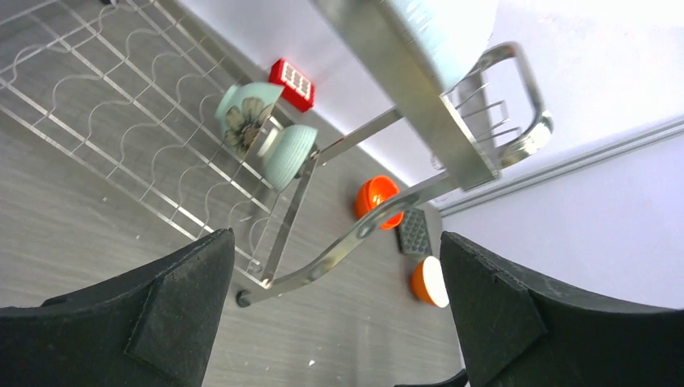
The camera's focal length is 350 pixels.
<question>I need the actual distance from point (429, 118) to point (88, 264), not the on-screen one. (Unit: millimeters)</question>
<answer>About 368 mm.</answer>
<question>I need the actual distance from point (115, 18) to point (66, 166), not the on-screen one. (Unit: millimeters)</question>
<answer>About 242 mm.</answer>
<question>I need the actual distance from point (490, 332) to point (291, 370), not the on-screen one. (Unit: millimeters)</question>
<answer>About 466 mm.</answer>
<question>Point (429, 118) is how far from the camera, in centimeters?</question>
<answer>Approximately 24.3 cm.</answer>
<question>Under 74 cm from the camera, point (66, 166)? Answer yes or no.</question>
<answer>yes</answer>
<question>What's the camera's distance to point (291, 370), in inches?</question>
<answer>Close to 19.6 in.</answer>
